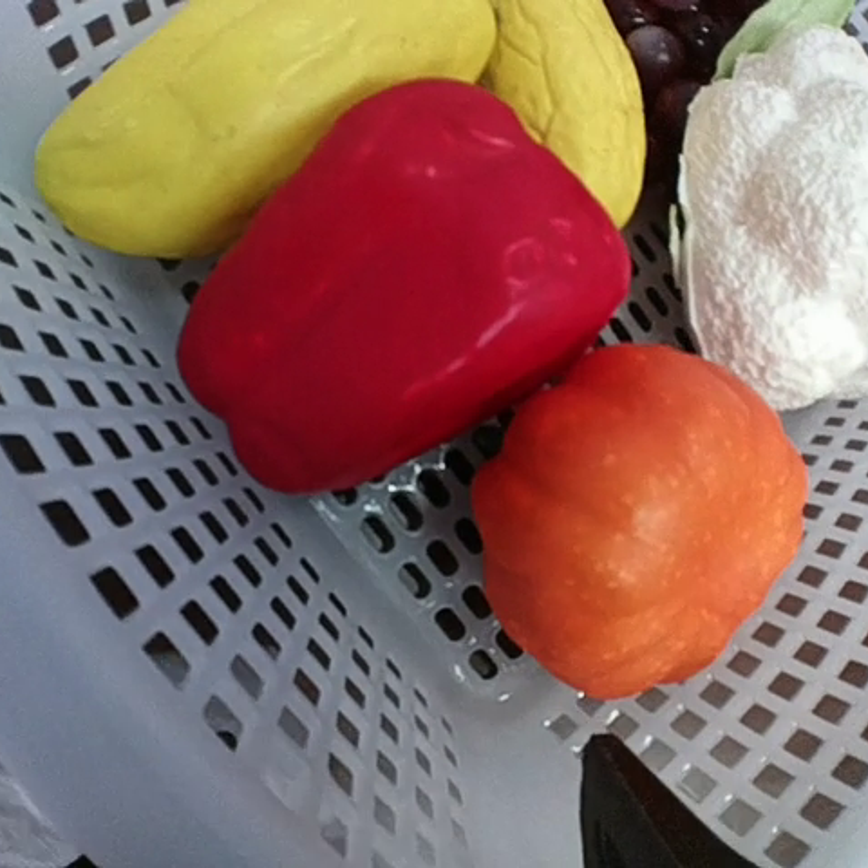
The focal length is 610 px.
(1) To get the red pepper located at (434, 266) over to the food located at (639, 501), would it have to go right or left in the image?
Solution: Right
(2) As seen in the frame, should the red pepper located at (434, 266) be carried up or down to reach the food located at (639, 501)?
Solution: Down
